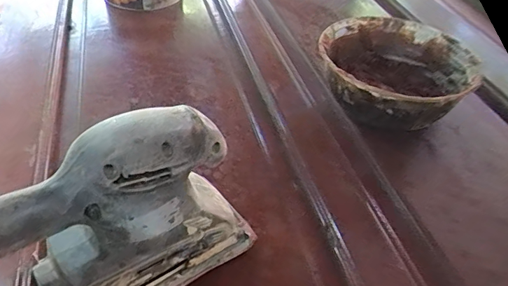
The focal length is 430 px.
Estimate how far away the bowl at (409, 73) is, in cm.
60.5
